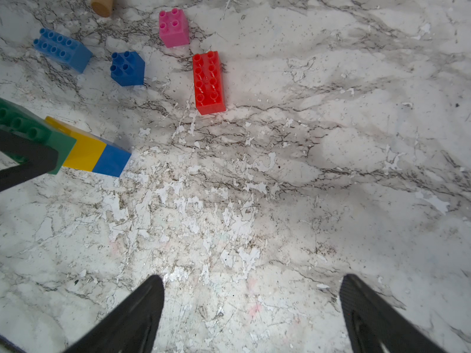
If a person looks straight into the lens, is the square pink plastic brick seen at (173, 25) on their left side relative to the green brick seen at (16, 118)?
yes
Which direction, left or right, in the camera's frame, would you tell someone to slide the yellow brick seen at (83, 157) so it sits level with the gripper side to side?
right
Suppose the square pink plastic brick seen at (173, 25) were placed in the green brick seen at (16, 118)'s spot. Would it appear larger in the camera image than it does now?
yes
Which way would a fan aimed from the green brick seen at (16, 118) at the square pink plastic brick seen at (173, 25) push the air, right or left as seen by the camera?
right
